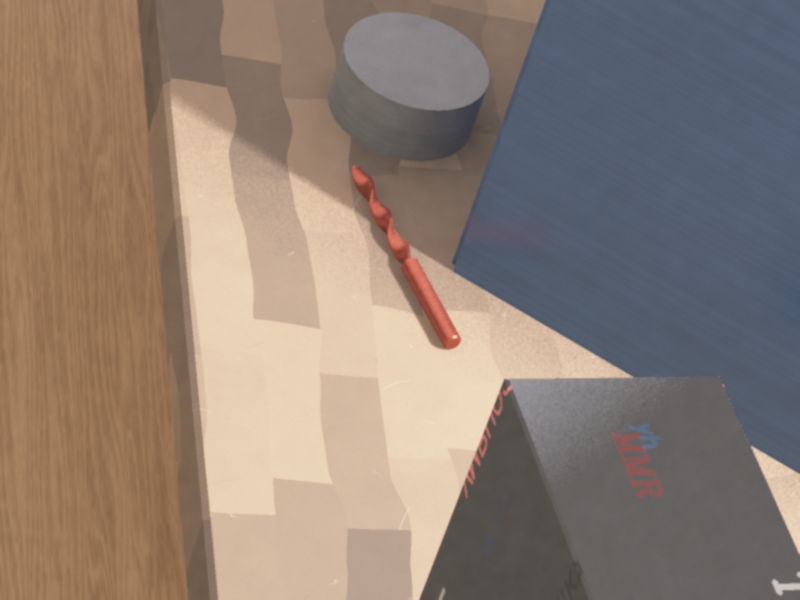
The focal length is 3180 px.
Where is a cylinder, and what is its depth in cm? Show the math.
Position in the image: (408, 86)
Edge pixels: (337, 63), (478, 110)
Span in pixels = √((478 - 337)² + (110 - 63)²) = 149 px
Physical span ≈ 5.4 cm
Depth = focal length × physical span / span in pixels = 3180 × 5.4 / 149 = 115.2 cm
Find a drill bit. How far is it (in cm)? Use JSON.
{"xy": [408, 263], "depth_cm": 110.6}
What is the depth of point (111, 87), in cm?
211.3
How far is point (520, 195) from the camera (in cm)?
108.5
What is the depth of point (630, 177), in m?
1.058
